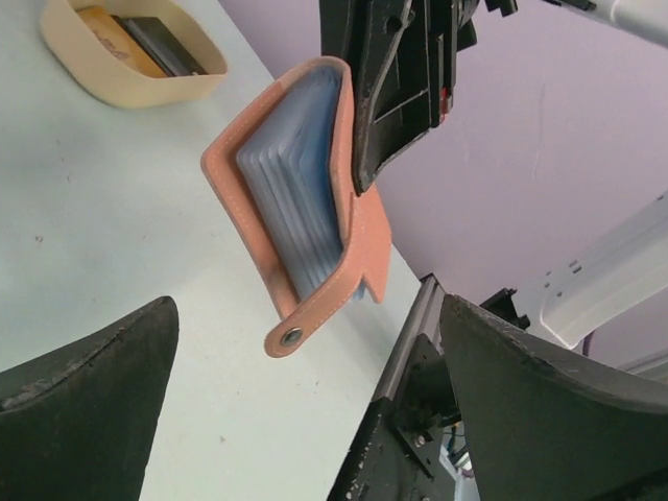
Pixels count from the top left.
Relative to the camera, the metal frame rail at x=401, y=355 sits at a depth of 52.8 centimeters.
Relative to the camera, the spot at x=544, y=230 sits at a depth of 72.5 centimeters.
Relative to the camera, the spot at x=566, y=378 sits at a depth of 8.1 centimeters.
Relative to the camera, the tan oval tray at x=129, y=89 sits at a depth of 34.9 centimeters.
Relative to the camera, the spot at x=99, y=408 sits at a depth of 9.2 centimeters.
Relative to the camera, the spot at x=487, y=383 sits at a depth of 11.1 centimeters.
